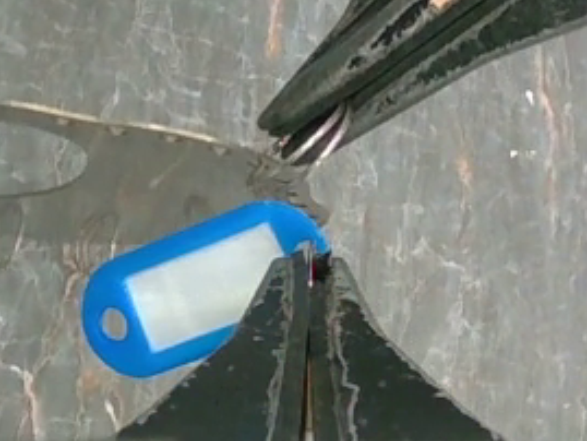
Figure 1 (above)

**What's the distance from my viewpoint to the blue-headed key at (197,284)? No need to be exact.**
0.16 m

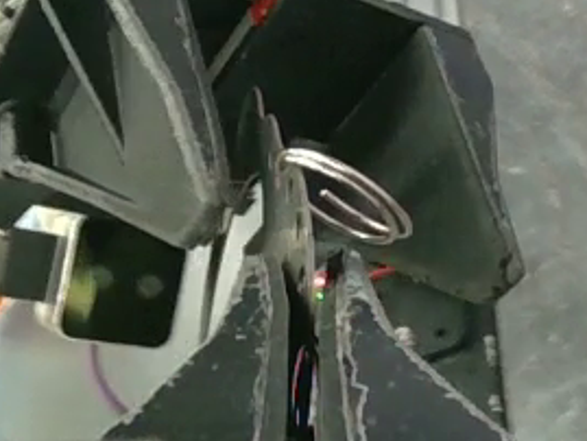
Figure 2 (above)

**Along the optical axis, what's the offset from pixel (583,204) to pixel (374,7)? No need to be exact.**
-0.27 m

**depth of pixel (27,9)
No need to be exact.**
0.21 m

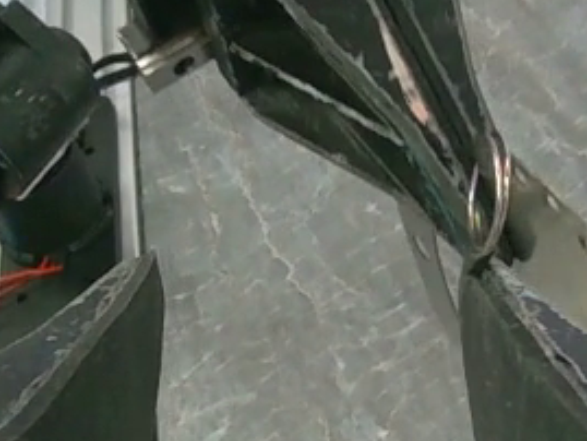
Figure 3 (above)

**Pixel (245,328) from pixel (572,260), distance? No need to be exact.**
0.33 m

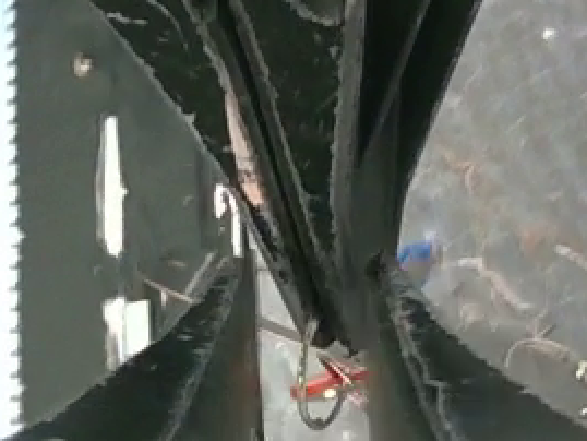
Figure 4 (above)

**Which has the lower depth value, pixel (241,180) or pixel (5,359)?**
pixel (241,180)

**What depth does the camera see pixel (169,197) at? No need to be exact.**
0.48 m

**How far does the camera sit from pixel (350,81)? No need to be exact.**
0.13 m

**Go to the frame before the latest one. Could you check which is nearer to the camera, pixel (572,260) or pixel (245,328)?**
pixel (572,260)

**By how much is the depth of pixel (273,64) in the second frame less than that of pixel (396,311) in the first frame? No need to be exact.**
0.30 m

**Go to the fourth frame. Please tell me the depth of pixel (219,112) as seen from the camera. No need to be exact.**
0.14 m

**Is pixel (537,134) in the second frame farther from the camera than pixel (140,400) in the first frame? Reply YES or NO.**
YES

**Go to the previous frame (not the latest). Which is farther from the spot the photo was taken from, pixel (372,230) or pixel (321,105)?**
pixel (372,230)

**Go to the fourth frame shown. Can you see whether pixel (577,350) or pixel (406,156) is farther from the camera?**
pixel (577,350)

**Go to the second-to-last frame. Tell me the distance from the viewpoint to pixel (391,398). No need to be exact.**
0.47 m

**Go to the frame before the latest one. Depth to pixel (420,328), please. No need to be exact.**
0.49 m

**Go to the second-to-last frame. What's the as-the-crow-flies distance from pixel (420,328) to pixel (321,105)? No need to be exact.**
0.29 m

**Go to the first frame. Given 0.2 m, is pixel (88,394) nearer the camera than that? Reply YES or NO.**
NO

